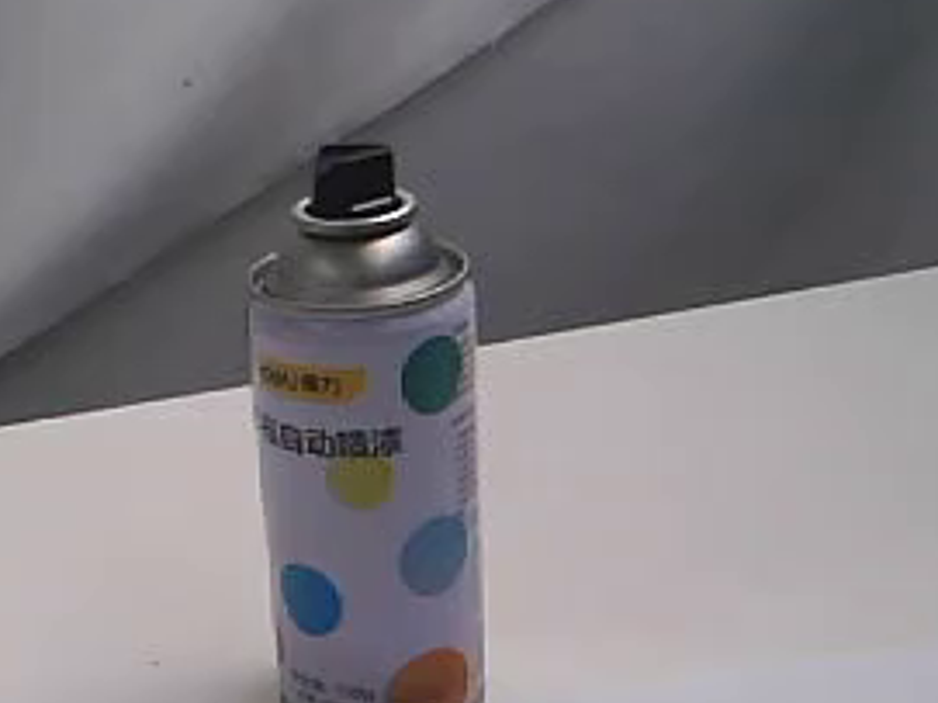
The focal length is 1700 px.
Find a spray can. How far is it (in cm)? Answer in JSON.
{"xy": [361, 306], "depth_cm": 41.5}
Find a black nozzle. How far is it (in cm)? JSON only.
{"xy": [354, 174], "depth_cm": 41.9}
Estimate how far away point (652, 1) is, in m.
1.008
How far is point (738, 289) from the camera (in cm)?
110.4
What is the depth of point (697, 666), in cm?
50.1
